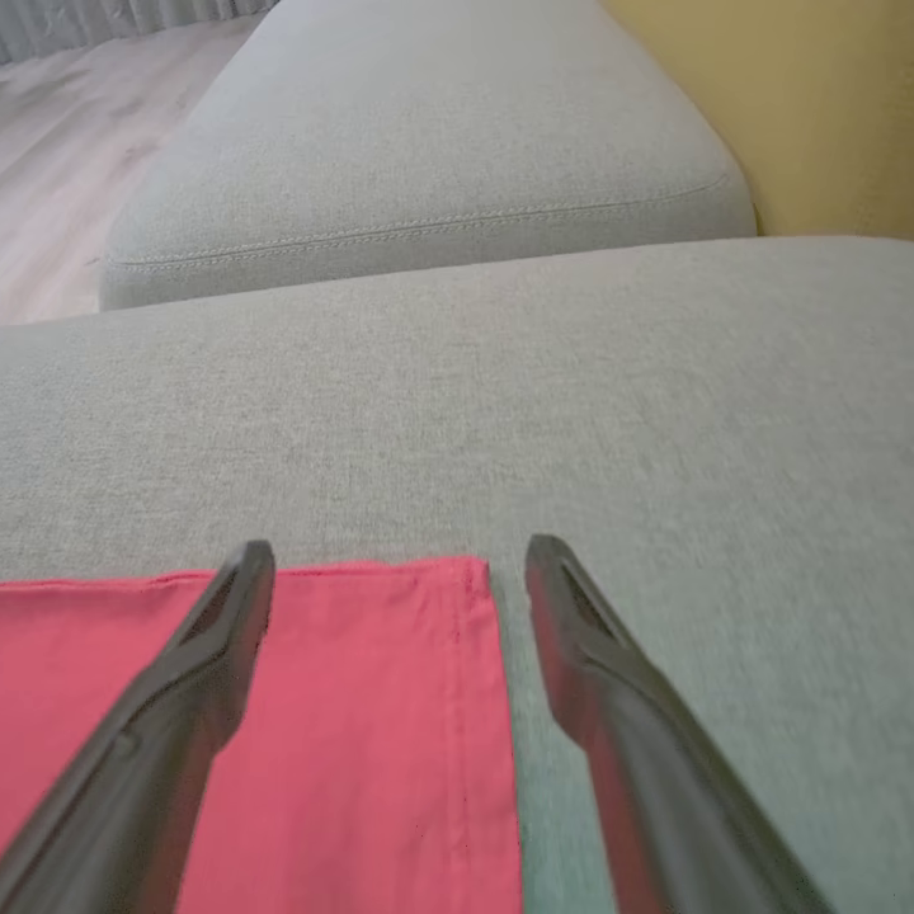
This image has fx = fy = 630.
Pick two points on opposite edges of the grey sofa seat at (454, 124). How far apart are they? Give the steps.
Real size ≈ 49.5 cm
Edge pixels: (157, 159), (687, 98)
Size in the image = √((687 - 157)² + (159 - 98)²) = 533 px
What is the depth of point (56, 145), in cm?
196.0
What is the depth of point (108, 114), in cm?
209.2
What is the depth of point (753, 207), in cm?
49.1
